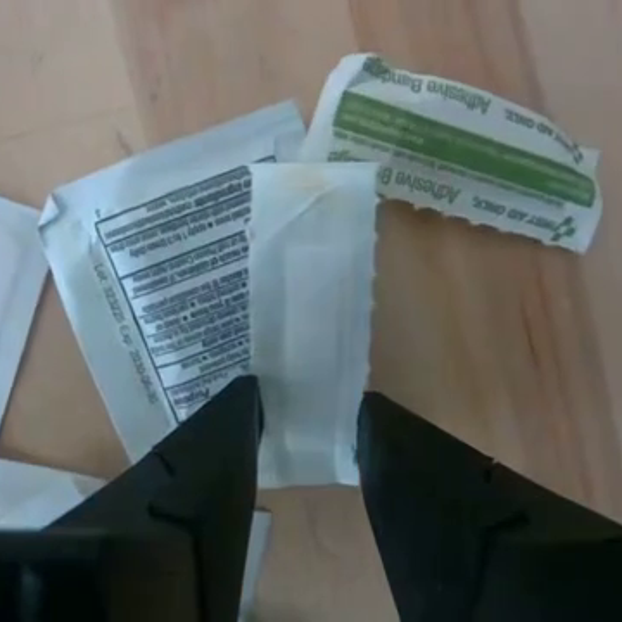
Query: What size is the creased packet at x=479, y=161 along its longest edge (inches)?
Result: It's about 2.1 inches long.
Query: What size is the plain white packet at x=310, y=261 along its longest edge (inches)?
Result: It's about 2.2 inches long.
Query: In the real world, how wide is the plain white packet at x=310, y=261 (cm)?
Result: I'd say 2.0 centimeters.
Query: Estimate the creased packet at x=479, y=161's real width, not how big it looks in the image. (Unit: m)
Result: 0.021 meters, roughly.
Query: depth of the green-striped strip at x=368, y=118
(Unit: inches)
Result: Somewhere near 3.7 inches.
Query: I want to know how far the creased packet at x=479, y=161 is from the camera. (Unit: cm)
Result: 9.5 centimeters from the camera.
